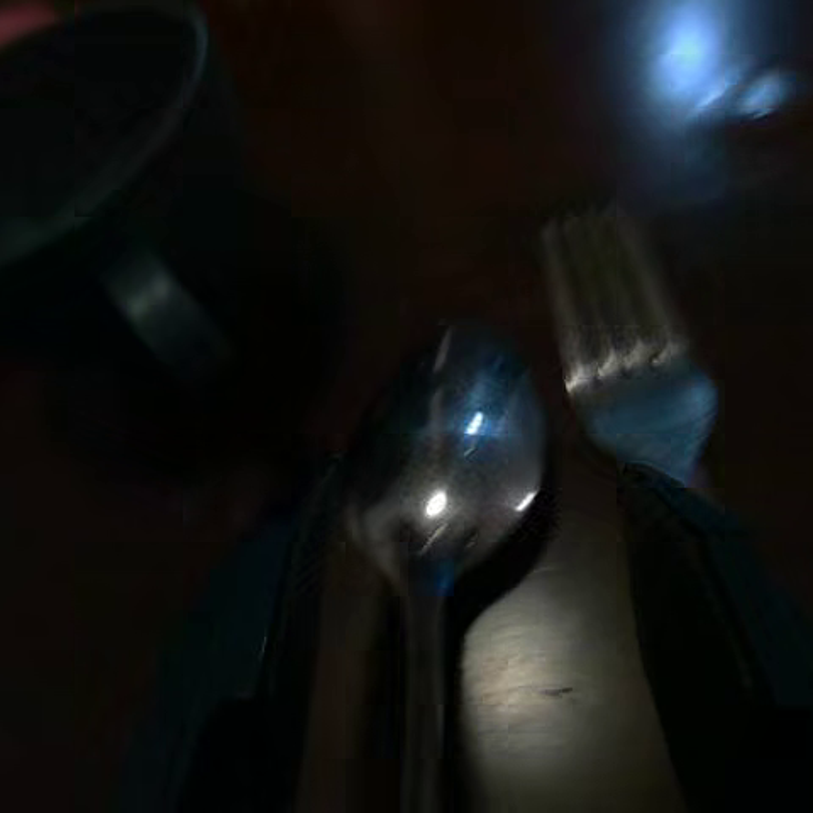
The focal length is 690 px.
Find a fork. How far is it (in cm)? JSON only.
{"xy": [620, 339], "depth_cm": 14.9}
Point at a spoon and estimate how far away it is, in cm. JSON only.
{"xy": [451, 441], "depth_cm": 12.0}
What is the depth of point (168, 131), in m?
0.128
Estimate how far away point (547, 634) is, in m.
0.123
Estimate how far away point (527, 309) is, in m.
0.162
